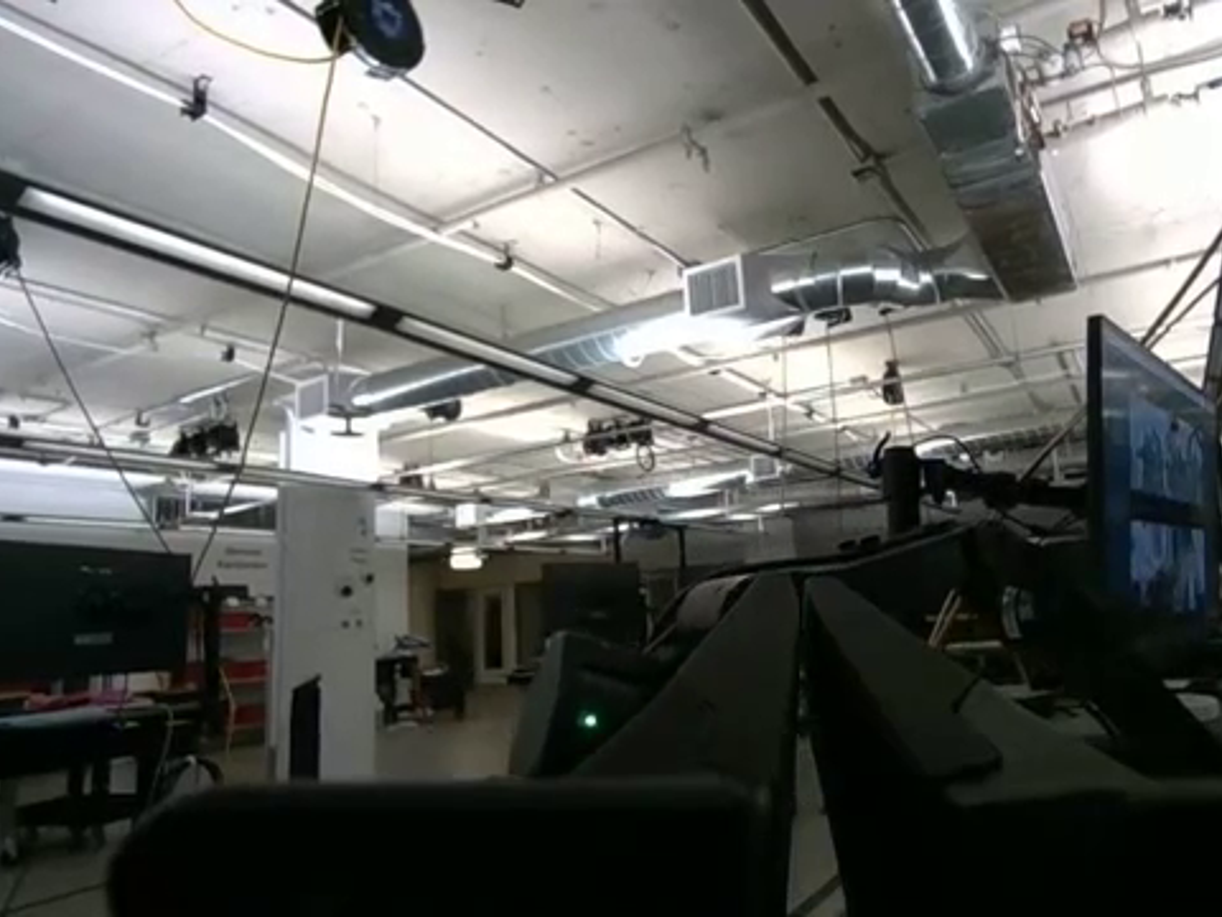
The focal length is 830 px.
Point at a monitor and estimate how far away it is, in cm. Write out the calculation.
Pixel: (70, 612)
Edges: (68, 678), (77, 546)
Apparent size = √((77 - 68)² + (678 - 546)²) = 132 px
Actual size ≈ 32.6 cm
Distance = focal length × actual size / apparent size = 830 × 32.6 / 132 = 205.0 cm
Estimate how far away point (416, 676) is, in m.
4.292
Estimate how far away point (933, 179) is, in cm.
324.9
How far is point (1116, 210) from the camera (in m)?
3.386
